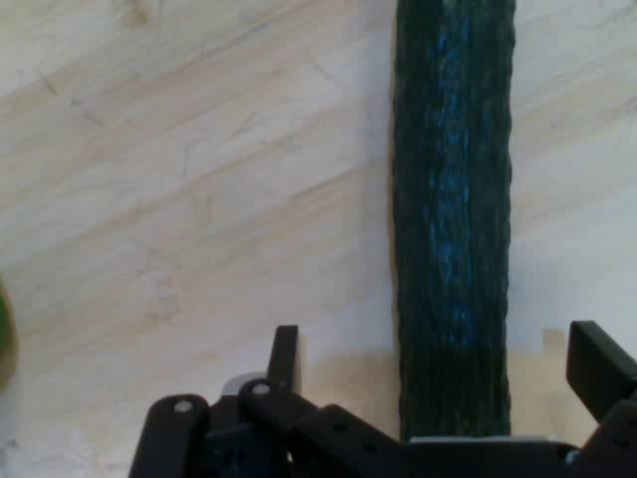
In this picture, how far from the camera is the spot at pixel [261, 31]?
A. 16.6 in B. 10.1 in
B
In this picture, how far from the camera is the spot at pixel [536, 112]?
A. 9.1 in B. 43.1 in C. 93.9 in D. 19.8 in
A
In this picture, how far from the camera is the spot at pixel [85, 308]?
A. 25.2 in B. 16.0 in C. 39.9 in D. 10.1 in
D
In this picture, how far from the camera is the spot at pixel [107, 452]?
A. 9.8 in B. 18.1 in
A
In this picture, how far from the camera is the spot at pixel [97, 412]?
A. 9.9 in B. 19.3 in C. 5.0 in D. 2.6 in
A
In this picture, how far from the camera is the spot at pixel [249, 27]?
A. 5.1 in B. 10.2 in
B
